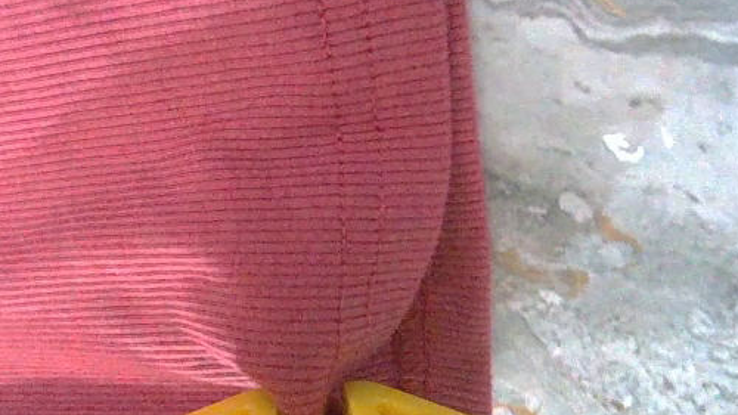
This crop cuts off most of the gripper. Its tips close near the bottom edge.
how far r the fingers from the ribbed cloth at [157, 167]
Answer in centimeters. 4.8 centimeters
